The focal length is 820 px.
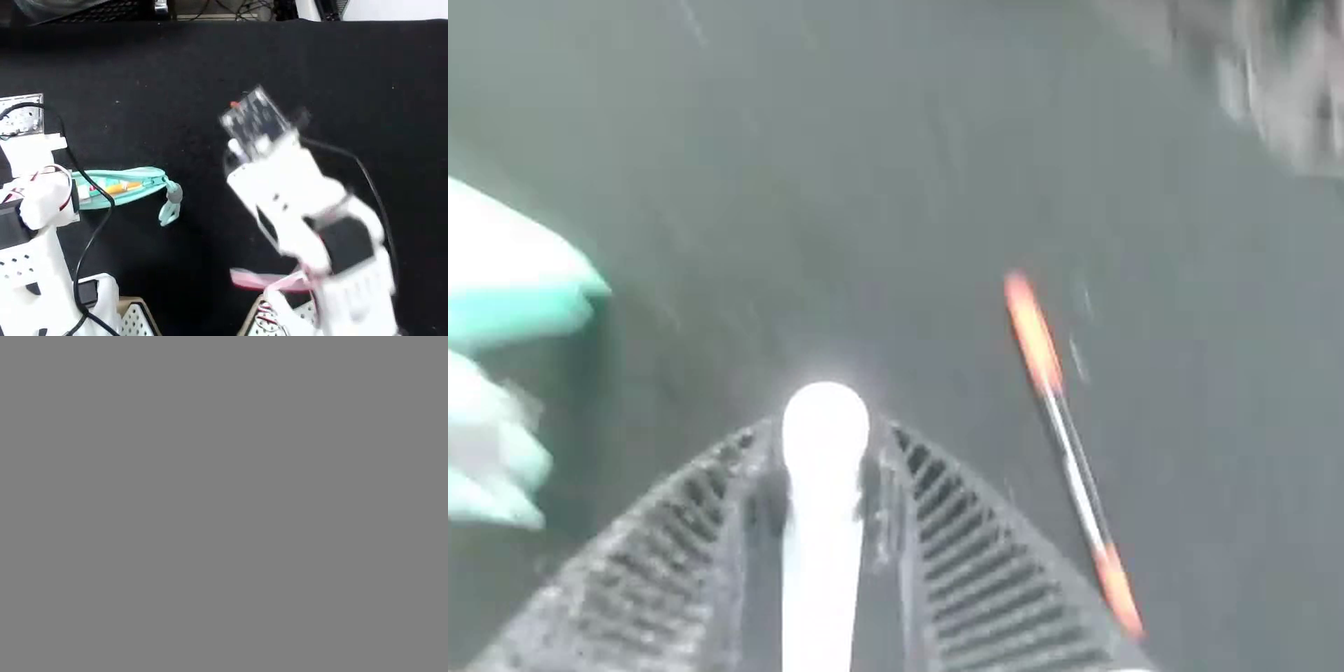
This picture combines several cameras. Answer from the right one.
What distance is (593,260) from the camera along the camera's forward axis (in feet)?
1.08

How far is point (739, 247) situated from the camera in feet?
1.14

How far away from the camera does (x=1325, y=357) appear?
1.350 feet

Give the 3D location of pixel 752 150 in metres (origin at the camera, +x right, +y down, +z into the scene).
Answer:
(-0.064, -0.083, 0.367)

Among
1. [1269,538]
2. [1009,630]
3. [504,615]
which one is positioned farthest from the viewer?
[1269,538]

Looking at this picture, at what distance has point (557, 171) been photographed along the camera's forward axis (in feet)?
1.11

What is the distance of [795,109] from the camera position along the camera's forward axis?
15.02 inches

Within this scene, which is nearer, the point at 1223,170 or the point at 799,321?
the point at 799,321

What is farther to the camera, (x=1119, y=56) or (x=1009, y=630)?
(x=1119, y=56)

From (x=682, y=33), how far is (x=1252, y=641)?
0.36 meters

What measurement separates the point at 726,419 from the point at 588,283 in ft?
0.25

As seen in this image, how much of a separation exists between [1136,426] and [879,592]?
0.14 metres

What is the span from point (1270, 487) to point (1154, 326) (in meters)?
0.09

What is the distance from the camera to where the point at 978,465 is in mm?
341

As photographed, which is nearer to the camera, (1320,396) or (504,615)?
(504,615)

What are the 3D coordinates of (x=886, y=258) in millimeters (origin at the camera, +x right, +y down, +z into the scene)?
(-4, -34, 366)

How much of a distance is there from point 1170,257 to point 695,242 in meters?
0.23

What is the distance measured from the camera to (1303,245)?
43.6cm

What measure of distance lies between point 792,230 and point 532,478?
144 mm

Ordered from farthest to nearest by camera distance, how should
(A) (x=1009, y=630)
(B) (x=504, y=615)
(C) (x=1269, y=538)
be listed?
(C) (x=1269, y=538) > (B) (x=504, y=615) > (A) (x=1009, y=630)

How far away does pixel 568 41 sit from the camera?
14.26 inches

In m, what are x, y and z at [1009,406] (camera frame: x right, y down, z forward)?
(0.048, 0.030, 0.356)

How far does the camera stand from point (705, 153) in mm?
360
